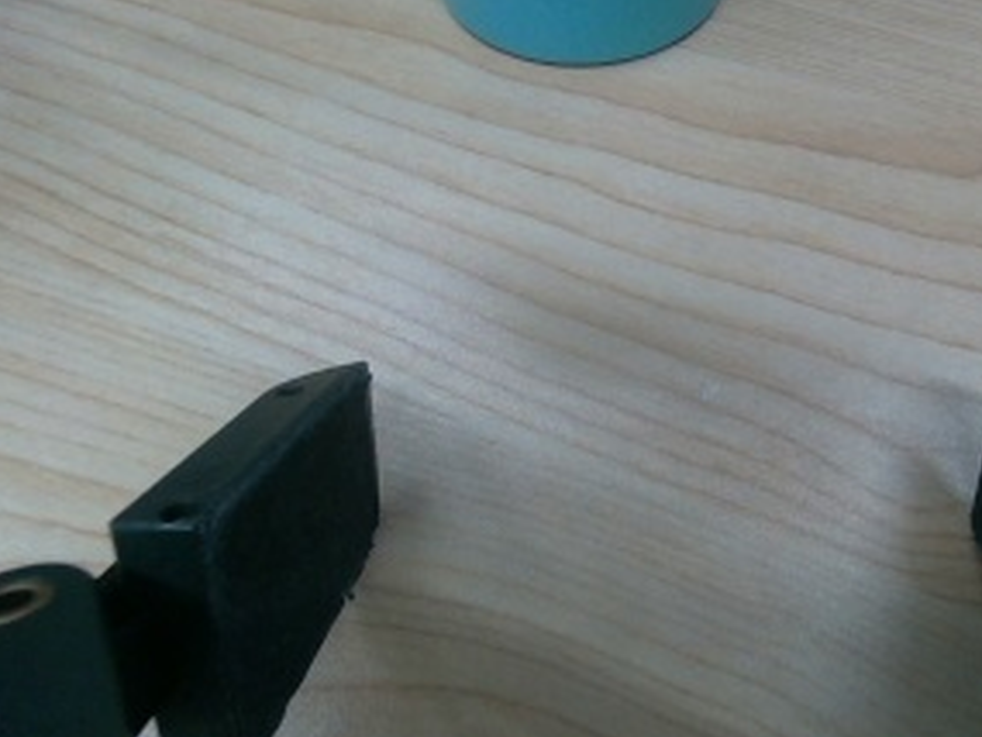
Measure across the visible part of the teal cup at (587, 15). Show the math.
Real size: about 4.9 cm
Edge pixels: (453, 15), (708, 15)
Apparent size = 708 - 453 = 255 px
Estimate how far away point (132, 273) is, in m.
0.122
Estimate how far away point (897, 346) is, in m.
0.114
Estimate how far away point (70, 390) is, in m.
0.113
